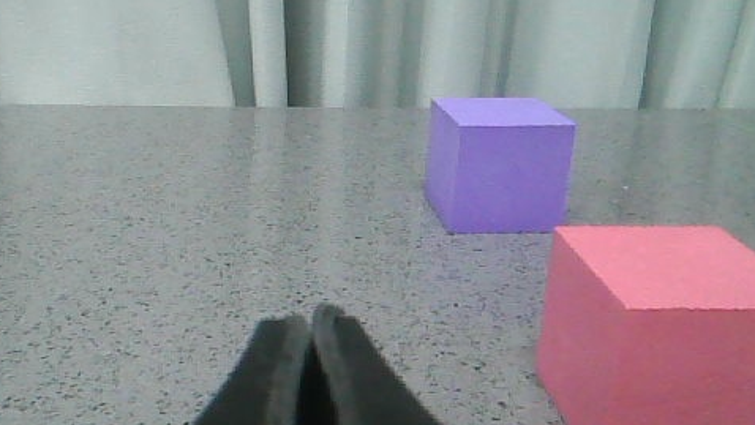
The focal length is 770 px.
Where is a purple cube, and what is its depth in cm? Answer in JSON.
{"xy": [499, 152], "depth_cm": 39.5}
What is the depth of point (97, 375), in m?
0.283
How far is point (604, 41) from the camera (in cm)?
65.9
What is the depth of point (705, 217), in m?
0.439
